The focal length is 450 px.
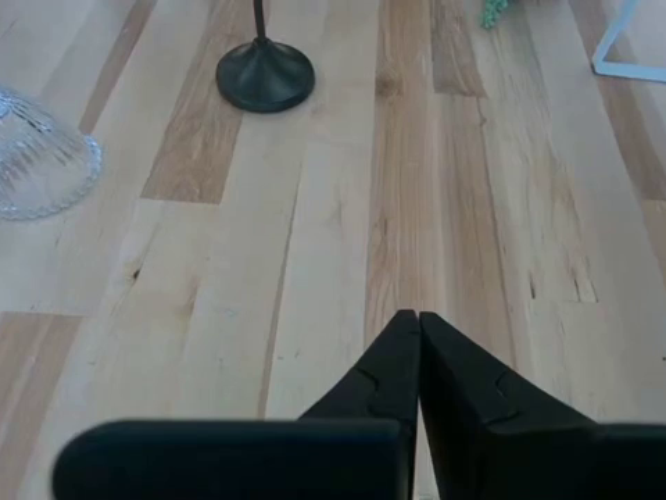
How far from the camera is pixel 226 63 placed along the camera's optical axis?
0.31 metres

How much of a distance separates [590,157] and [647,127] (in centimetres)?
6.4

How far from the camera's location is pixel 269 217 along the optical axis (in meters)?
0.26

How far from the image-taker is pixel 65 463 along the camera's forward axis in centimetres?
3.8

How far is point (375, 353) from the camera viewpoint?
0.08m

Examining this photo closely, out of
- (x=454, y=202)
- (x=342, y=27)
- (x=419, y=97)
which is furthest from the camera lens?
(x=342, y=27)

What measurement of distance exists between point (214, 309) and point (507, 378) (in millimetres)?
188

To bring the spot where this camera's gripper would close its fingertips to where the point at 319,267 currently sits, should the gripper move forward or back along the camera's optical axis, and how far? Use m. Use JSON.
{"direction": "forward", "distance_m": 0.140}

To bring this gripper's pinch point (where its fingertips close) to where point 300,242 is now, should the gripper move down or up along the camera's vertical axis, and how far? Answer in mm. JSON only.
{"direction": "up", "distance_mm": 24}

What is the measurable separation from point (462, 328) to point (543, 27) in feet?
0.96

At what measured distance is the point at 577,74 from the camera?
33.8 centimetres

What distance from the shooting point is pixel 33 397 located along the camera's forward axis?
0.21 m

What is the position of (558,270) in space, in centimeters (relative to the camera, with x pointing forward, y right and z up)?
(24.7, 12.9, -1.2)

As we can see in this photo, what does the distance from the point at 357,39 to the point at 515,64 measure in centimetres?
12.6

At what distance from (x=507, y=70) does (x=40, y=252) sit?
0.33m

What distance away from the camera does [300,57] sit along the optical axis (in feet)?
1.05

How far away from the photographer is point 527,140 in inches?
11.79

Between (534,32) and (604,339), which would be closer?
(604,339)

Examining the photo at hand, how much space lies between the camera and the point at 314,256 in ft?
0.82

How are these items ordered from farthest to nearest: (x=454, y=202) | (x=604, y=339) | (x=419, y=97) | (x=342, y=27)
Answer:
(x=342, y=27)
(x=419, y=97)
(x=454, y=202)
(x=604, y=339)

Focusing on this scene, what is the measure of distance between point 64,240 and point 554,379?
26.5 centimetres

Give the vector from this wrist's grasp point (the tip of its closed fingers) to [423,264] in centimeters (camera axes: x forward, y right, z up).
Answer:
(14.1, 2.9, 1.1)

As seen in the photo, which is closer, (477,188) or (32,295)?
(32,295)

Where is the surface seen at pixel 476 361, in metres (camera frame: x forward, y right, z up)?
(0.075, 0.025, -0.019)

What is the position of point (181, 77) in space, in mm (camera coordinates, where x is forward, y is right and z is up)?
(325, -104, 120)

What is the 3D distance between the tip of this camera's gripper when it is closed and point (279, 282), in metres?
0.14

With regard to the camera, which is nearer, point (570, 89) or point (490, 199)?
point (490, 199)
